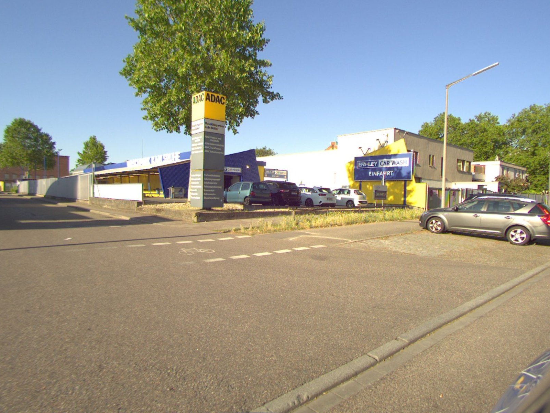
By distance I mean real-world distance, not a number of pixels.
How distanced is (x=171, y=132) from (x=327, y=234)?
12.0m

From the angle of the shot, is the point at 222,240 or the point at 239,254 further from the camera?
the point at 222,240

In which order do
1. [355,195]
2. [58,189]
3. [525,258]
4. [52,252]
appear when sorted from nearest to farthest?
[52,252], [525,258], [355,195], [58,189]

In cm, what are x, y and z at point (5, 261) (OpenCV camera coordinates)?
(-511, 100, 624)

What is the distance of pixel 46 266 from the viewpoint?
6.03 m

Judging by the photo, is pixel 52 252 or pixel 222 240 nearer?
pixel 52 252

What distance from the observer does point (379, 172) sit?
106ft

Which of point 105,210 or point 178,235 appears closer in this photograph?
point 178,235

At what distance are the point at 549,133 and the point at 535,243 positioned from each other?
69.6 m

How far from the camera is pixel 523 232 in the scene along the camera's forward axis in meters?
11.8

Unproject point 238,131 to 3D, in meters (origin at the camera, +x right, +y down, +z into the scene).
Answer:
(-2.22, -4.31, 20.32)

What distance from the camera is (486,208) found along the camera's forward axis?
12.5 meters

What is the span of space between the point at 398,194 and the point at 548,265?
2360 cm

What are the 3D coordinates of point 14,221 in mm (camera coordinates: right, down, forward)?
(-10155, 563, 12830)

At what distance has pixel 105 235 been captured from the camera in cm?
983

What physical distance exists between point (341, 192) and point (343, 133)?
15827 millimetres

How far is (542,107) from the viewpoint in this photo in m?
71.0

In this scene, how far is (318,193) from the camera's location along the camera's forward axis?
22.1 metres

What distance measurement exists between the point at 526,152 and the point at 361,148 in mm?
57529

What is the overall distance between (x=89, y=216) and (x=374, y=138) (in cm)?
2852

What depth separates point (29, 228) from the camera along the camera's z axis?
10633 millimetres

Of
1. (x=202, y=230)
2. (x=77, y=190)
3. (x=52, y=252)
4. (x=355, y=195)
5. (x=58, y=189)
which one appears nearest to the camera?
(x=52, y=252)

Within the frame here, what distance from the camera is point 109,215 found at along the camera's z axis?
1738 centimetres
